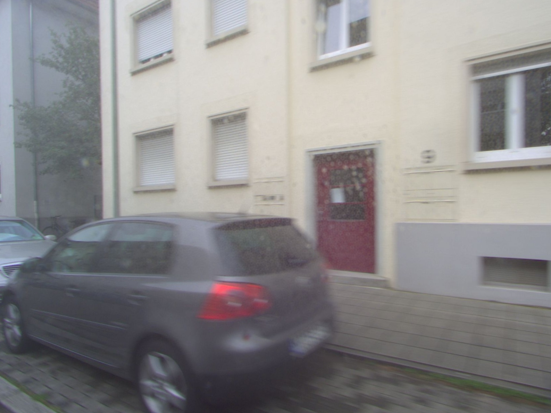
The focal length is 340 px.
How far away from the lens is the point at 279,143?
6783mm

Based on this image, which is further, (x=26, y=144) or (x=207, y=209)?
(x=26, y=144)

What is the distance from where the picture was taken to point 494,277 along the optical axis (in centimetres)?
470

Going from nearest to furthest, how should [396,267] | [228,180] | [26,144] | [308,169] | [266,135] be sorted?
[396,267], [308,169], [266,135], [228,180], [26,144]

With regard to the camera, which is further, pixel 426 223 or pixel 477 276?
pixel 426 223

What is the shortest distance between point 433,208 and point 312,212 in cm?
226

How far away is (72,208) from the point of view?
16.1m

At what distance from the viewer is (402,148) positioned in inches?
211

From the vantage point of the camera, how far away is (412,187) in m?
5.28

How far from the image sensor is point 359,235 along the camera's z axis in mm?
6115

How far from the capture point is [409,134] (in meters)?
5.29

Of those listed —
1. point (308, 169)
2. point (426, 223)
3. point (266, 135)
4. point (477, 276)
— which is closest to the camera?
point (477, 276)

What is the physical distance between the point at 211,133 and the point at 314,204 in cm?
303

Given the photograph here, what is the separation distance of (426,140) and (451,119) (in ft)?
1.41

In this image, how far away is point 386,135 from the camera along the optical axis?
563cm

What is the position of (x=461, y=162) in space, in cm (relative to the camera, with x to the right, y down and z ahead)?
(274, -62, 486)

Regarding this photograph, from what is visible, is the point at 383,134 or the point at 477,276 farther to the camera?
the point at 383,134

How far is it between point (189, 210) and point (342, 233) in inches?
153

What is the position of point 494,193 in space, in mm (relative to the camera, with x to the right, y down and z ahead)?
(3068, -182, 4604)

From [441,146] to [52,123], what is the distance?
13.4 m

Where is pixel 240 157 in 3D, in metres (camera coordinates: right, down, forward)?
(-0.77, -1.03, 7.58)

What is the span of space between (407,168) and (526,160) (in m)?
1.59

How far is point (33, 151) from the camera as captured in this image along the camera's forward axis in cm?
1240
